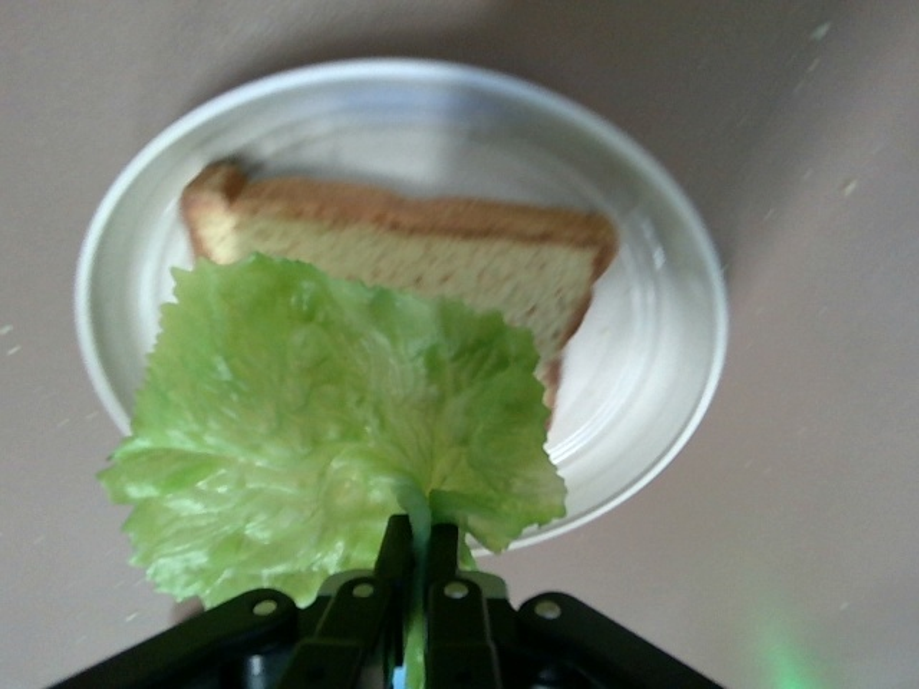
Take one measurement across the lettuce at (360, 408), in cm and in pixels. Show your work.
Physical size ≈ 10.9 cm
Edges: (109, 461), (534, 373)
Size in the image = sqrt((534 - 109)^2 + (461 - 373)^2) = 434 px
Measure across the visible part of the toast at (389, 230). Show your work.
Physical size ≈ 10.8 cm
Edges: (221, 159), (583, 314)
Size in the image = sqrt((583 - 221)^2 + (314 - 159)^2) = 394 px
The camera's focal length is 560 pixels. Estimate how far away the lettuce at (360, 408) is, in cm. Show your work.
Depth = focal length * physical size / size in the image = 560 * 10.9 / 434 = 14.1 cm
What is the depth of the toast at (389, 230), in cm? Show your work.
Depth = focal length * physical size / size in the image = 560 * 10.8 / 394 = 15.4 cm
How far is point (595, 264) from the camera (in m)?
0.156
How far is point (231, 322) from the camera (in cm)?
13.2
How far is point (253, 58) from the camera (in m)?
0.142
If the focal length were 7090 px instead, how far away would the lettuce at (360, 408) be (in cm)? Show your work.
Depth = focal length * physical size / size in the image = 7090 * 10.9 / 434 = 178.1 cm
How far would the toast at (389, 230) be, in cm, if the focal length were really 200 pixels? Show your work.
Depth = focal length * physical size / size in the image = 200 * 10.8 / 394 = 5.5 cm
